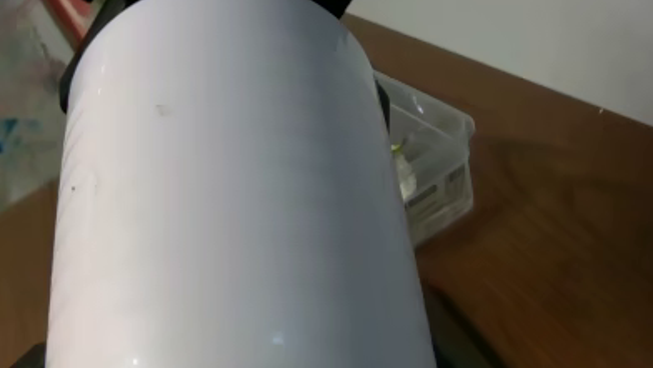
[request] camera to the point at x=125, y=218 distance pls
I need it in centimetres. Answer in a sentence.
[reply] The camera is 8.0 centimeters from the point at x=125, y=218.
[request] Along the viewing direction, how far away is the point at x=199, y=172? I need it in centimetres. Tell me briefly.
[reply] Estimated at 8.3 centimeters.
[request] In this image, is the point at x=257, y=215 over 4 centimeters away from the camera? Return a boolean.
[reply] true
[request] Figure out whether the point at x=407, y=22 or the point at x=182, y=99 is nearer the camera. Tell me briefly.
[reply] the point at x=182, y=99
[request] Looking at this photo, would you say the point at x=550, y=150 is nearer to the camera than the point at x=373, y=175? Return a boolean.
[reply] false
